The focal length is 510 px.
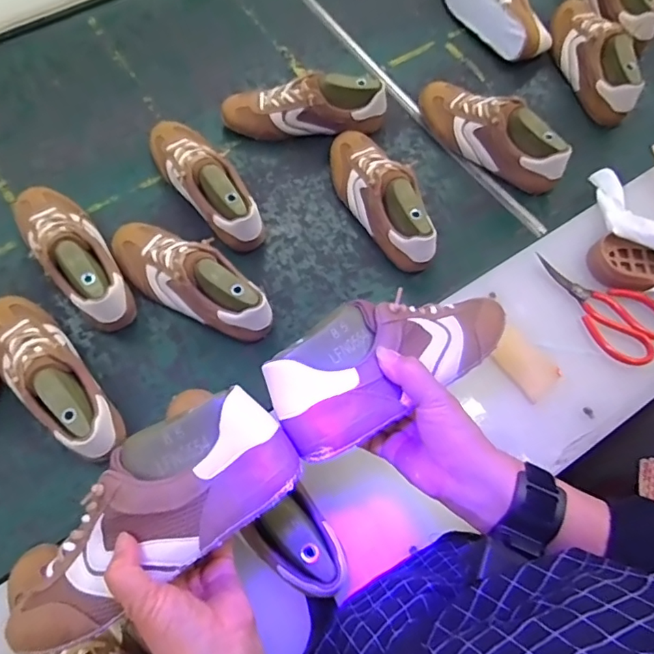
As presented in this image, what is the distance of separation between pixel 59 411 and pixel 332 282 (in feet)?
1.277

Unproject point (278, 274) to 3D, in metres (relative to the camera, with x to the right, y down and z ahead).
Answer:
(-0.071, -0.077, 0.750)

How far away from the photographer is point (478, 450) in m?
0.367

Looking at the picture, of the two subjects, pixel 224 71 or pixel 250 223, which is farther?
pixel 224 71

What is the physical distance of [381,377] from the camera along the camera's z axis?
39.4 cm

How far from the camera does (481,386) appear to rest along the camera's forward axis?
0.629 metres

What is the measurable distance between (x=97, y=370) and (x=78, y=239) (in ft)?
0.577

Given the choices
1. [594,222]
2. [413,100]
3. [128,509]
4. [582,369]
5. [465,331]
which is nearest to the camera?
[128,509]

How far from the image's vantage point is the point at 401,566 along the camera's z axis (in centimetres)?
46.8

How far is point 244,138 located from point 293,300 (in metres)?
0.320

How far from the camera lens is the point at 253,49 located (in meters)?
0.939

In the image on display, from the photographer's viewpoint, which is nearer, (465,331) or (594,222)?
(465,331)

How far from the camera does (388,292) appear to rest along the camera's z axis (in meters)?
0.738

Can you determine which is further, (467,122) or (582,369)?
(467,122)

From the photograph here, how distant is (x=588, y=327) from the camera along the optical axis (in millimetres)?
661

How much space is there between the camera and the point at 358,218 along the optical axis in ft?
2.583

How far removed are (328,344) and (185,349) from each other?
353 mm

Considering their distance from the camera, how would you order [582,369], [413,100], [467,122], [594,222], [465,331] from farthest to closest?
[413,100] → [467,122] → [594,222] → [582,369] → [465,331]

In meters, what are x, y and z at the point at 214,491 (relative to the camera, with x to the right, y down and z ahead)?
(-0.077, 0.112, 0.346)

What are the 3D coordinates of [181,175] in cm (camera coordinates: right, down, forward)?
(-21.2, -22.0, 74.0)

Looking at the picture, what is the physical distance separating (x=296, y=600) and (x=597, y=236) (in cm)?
59.5

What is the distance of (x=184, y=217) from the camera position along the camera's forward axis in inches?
31.26

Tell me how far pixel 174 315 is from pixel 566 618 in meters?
0.593
